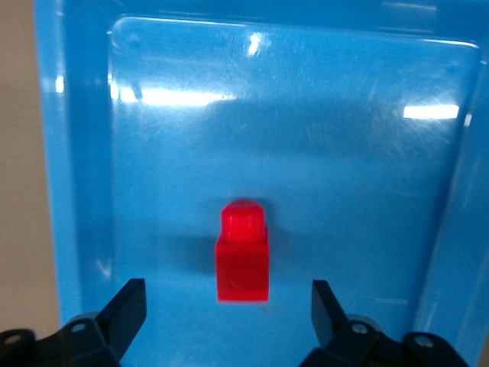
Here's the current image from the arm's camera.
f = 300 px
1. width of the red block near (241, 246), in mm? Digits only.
30
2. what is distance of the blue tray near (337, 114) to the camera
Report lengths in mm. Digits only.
177
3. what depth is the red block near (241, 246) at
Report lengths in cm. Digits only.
16.6
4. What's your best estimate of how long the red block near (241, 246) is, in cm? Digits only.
6.0
